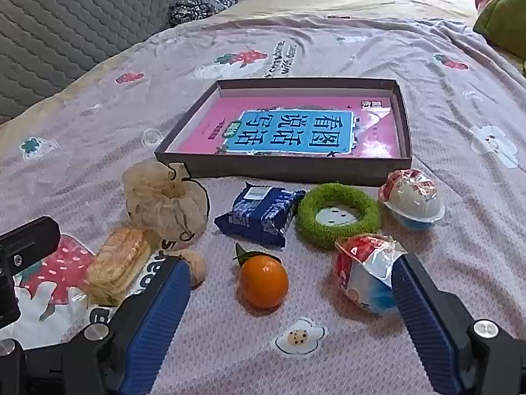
Out of the tangerine at (263, 275) and the blue snack packet at (260, 216), closest to the camera is the tangerine.
The tangerine at (263, 275) has a width of 35 millimetres.
